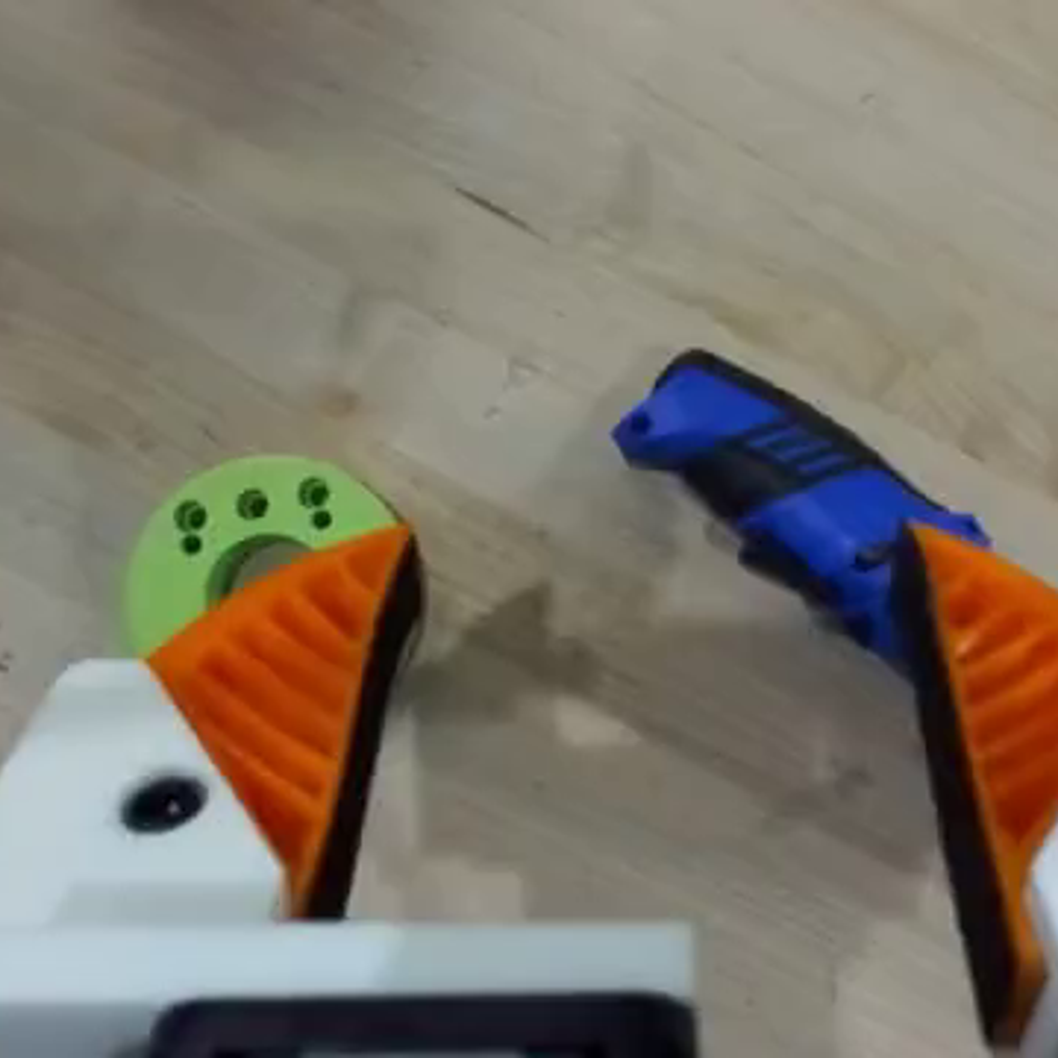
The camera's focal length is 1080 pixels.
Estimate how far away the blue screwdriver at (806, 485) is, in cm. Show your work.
True size ≈ 4.6 cm
Edges: (752, 564), (846, 429)
Size in the image = √((846 - 752)² + (564 - 429)²) = 165 px
Depth = focal length × true size / size in the image = 1080 × 4.6 / 165 = 30.1 cm
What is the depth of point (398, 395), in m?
0.32
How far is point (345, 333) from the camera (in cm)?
32.0
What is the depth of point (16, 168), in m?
0.32
